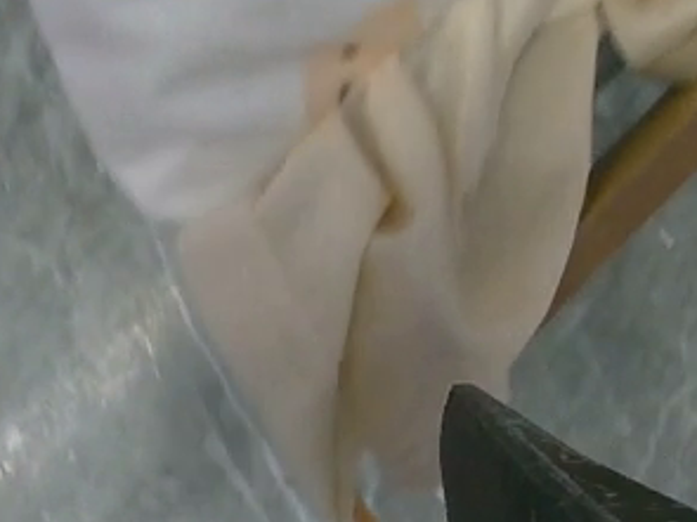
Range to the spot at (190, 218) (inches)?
7.0
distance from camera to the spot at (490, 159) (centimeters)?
19.9
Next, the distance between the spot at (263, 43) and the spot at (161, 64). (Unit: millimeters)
19
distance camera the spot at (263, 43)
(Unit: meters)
0.166
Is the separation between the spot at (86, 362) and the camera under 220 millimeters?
no
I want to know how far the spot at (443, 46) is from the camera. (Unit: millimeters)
190
